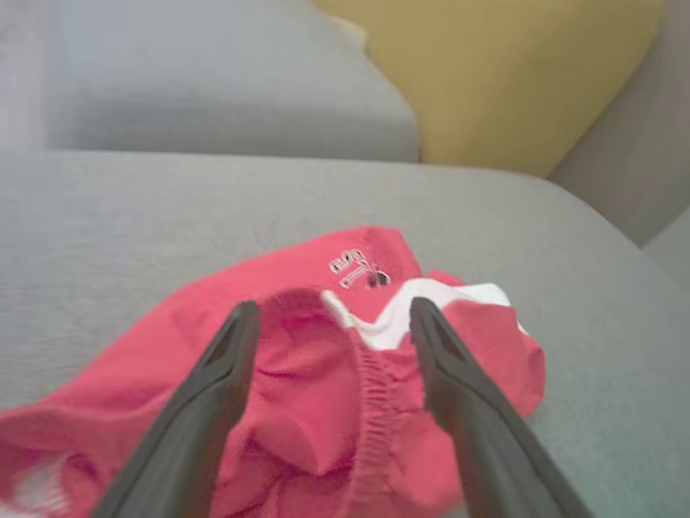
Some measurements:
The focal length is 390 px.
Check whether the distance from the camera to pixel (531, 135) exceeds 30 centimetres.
Yes.
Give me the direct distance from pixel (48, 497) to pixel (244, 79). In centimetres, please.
53.2 centimetres or so.
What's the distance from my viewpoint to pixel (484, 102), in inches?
Depth: 26.1 inches.
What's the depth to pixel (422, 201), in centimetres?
I'd estimate 40.1 centimetres.
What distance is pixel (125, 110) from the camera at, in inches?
Maybe 17.8 inches.
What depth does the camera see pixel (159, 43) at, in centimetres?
Approximately 50.6 centimetres.
